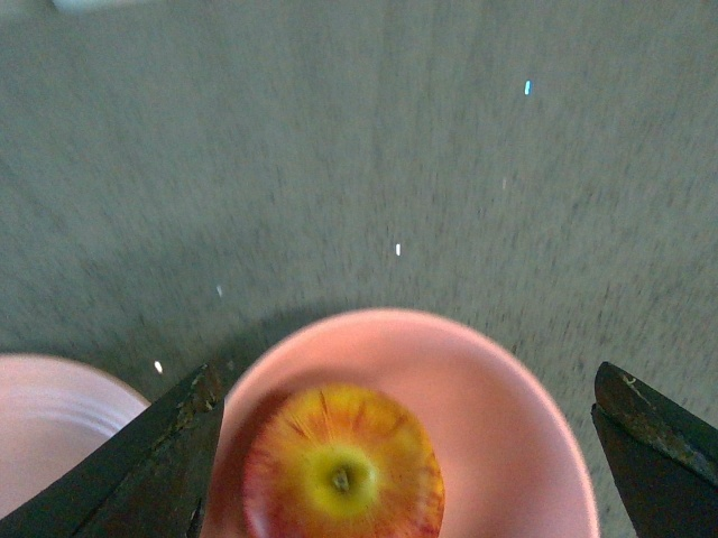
> I want to know how far the bowl at (506, 415) is from the camera. Reply in plain English.
It's 17.1 cm away.
> Calculate the distance from the spot at pixel (206, 313) to the apple at (343, 476). Reply in plain English.
It comes to 13.0 cm.
> how far away is the apple at (343, 476) from the camera in this shot
Reply in plain English.
The depth is 13.9 cm.
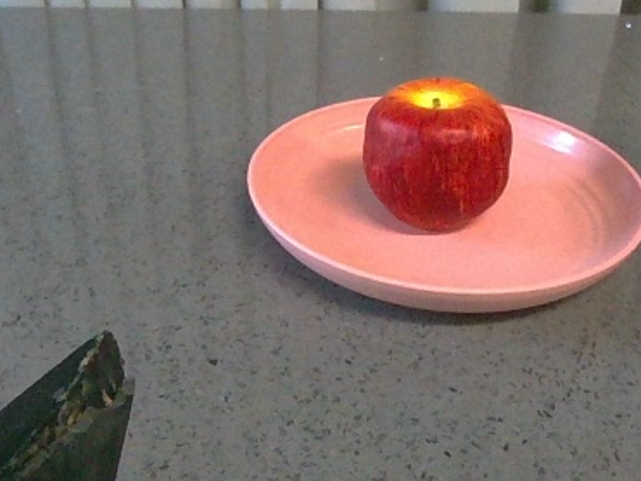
> I want to know how far the apple at (437, 154) is from the camera. Reply in plain English.
It's 30.0 cm away.
> Calculate the distance from the apple at (437, 154) to the spot at pixel (463, 38). Reply in plain English.
It comes to 38.5 cm.
> how far away is the spot at pixel (135, 416) from the camera in this shot
Reply in plain English.
The depth is 24.7 cm.
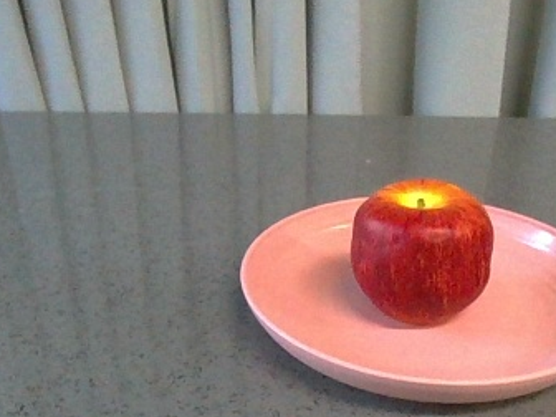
> I want to know how far the spot at pixel (330, 250) is from the camera. Reply in plain English.
It's 40.3 cm away.
> Calculate the distance from the plate at (551, 321) to the spot at pixel (323, 326). Reply in plain English.
It comes to 11.9 cm.
> how far away is the plate at (551, 321) from the camera in this shot
Reply in plain English.
The depth is 32.9 cm.
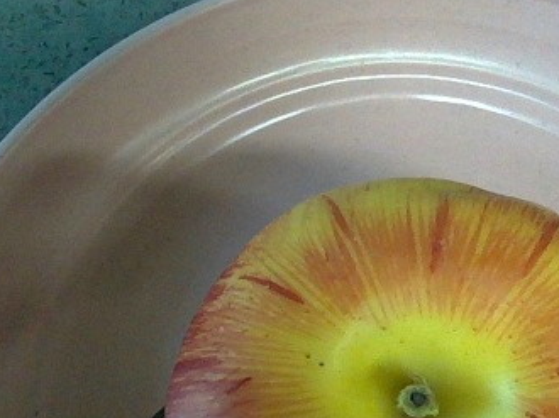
> I want to know how far the plate at (60, 276) is from the camera. Reply in plain English.
It's 14.1 cm away.
> Calculate the distance from the spot at pixel (97, 141) to the plate at (60, 276). Reply in plain English.
It comes to 2.9 cm.
> how far away is the spot at pixel (97, 141) from the camera in this shot
Reply in plain English.
The depth is 14.5 cm.
